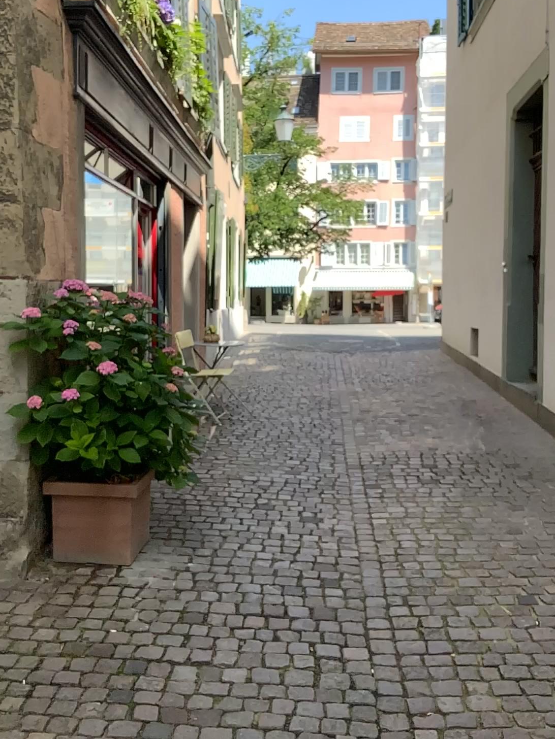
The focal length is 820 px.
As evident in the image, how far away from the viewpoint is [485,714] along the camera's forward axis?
106 inches

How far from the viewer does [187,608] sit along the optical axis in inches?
135

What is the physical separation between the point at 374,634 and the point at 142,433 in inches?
54.5

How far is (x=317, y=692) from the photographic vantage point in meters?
2.82

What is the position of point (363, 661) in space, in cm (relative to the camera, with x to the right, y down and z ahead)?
(31, 106, 303)

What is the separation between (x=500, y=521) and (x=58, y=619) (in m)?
2.41

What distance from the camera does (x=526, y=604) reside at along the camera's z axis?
348cm

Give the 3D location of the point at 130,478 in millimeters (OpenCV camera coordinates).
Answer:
(-701, 521, 3915)

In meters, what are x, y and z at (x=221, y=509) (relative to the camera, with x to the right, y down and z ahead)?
(-0.32, 0.80, 4.71)

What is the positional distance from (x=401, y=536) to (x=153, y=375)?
154 centimetres

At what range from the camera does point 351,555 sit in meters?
4.06

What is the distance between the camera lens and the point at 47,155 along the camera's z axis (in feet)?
12.6

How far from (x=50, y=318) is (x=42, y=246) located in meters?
0.38

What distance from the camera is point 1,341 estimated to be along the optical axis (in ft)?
11.9

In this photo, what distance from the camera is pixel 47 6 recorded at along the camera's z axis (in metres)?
3.80

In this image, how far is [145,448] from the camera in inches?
156
